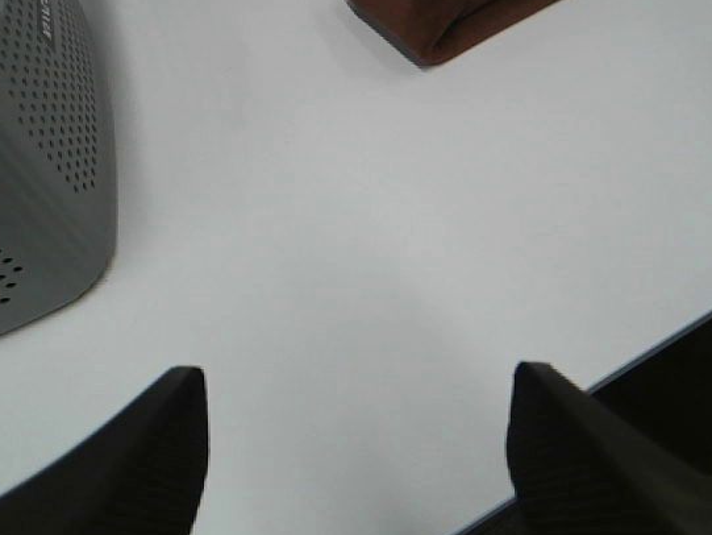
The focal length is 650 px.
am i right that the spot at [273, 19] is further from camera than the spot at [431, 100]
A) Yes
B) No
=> A)
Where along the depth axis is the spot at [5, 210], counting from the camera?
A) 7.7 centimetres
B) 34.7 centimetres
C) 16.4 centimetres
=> B)
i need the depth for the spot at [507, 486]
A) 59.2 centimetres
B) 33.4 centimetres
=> B)
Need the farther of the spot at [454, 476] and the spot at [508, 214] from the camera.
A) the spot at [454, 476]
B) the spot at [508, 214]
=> B)
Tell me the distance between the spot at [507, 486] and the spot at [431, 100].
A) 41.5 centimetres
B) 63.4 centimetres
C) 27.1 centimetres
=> C)
